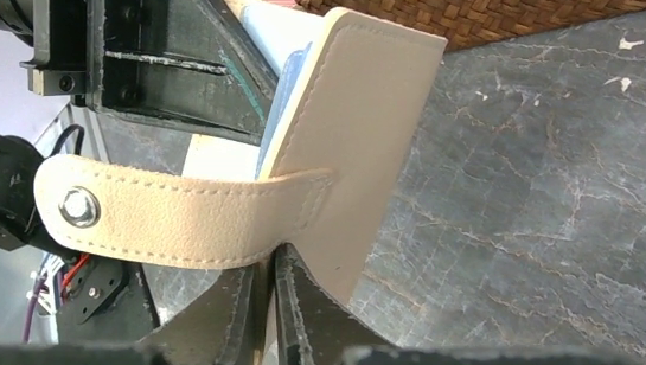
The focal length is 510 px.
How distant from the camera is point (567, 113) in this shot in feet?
0.96

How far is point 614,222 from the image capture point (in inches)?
9.99

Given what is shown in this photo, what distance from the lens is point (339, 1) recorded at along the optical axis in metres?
0.34

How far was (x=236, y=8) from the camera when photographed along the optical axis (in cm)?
17.9

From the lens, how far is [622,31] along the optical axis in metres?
0.30

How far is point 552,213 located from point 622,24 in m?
0.12

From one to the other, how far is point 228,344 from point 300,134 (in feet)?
0.21

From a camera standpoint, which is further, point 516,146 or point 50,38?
point 516,146

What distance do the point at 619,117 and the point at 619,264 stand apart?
7.8cm

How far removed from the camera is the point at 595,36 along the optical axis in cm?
30.3

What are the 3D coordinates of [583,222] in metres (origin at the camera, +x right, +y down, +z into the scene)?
(0.125, 0.020, 0.261)

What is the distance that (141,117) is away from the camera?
0.19 meters

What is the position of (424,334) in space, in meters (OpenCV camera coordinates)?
(0.054, 0.082, 0.279)

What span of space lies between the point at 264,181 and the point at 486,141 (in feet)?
0.73

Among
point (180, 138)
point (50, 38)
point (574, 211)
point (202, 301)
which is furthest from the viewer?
point (180, 138)

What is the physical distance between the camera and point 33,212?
17.18 inches

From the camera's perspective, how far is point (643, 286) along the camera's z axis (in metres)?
0.24

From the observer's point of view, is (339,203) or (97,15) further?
(97,15)

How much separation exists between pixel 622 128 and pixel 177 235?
0.25m

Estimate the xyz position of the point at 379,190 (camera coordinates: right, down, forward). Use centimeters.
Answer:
(1.6, 0.2, 15.4)

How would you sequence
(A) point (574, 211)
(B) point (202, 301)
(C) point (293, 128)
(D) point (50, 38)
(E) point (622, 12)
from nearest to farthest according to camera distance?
(B) point (202, 301)
(C) point (293, 128)
(D) point (50, 38)
(A) point (574, 211)
(E) point (622, 12)

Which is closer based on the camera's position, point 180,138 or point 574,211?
point 574,211

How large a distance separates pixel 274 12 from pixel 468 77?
197 mm
